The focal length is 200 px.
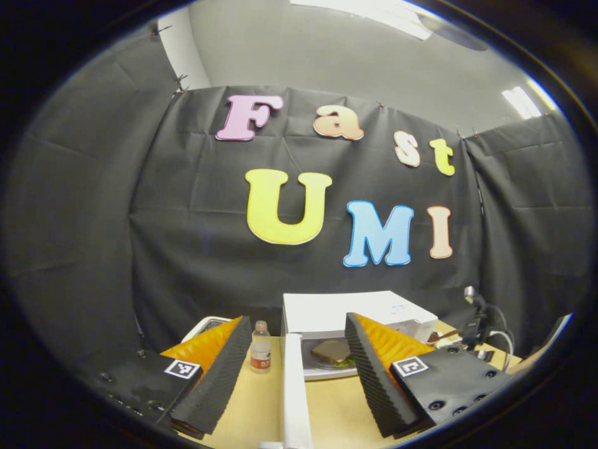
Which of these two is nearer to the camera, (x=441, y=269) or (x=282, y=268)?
(x=282, y=268)

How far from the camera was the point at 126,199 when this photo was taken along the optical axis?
570mm

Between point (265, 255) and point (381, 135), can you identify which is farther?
point (381, 135)

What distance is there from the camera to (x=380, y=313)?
1.544ft

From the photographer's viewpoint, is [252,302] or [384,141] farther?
[384,141]

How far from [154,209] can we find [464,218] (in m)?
1.623

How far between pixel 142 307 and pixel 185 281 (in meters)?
0.288

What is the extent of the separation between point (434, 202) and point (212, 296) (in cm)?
119.1

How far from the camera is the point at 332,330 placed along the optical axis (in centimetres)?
38.6

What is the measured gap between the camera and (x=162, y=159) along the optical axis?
0.684 meters

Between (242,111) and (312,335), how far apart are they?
1058 mm

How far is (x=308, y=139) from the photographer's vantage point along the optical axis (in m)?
0.834

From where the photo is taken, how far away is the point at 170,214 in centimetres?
66.8

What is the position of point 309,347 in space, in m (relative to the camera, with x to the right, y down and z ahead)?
(0.038, 0.462, 0.548)

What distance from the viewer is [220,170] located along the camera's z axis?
0.745 metres

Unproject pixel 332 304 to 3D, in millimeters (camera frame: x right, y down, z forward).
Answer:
(103, 272, 549)

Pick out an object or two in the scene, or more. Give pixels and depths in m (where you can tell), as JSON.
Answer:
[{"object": "white tray", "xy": [205, 323], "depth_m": 0.476}, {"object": "sandwich", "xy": [333, 351], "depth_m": 0.510}, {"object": "small bottle", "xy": [260, 347], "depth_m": 0.443}, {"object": "microwave", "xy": [324, 312], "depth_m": 0.493}, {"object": "stand", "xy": [478, 320]}]

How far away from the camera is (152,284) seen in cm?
61.1
